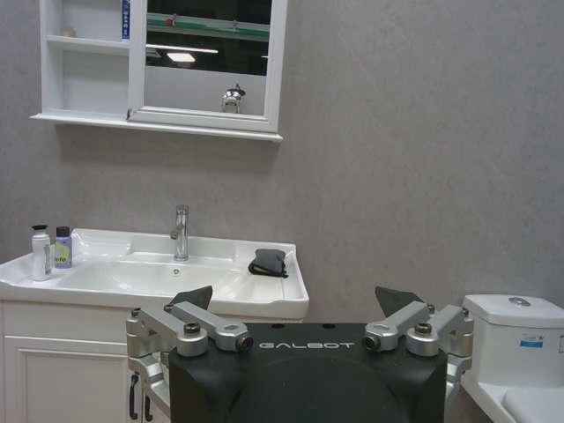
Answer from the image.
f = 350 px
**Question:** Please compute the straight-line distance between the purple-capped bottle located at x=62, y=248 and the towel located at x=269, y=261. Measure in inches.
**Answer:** A straight line from the purple-capped bottle located at x=62, y=248 to the towel located at x=269, y=261 would be 24.2 inches long.

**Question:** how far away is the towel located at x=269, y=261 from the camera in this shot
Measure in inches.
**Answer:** The towel located at x=269, y=261 lies at roughly 44.3 inches from the camera.

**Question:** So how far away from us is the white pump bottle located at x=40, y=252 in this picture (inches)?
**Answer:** The distance from the camera to the white pump bottle located at x=40, y=252 is 35.3 inches.

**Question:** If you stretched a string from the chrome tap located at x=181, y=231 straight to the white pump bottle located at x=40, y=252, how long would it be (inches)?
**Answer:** Measured in 3D, the distance from the chrome tap located at x=181, y=231 to the white pump bottle located at x=40, y=252 is 15.8 inches.

